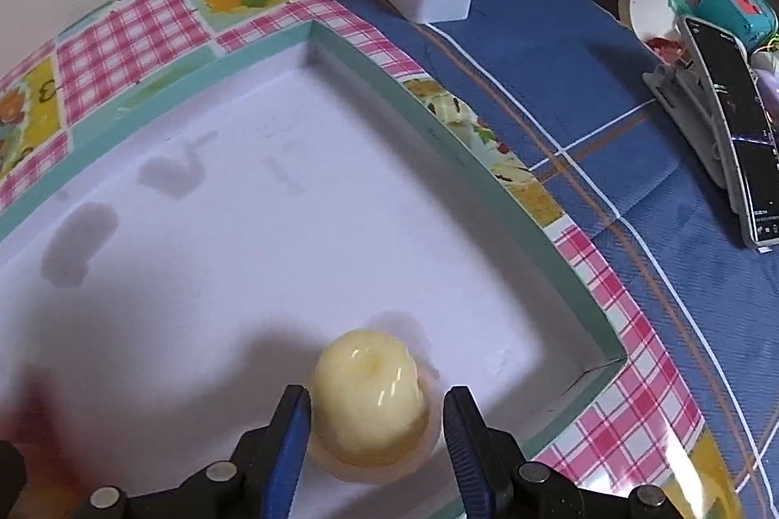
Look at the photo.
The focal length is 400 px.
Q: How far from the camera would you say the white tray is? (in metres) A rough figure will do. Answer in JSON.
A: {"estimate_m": 0.18}
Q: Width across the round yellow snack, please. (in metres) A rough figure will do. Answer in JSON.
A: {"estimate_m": 0.03}
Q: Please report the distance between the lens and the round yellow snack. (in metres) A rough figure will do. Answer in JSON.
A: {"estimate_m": 0.10}
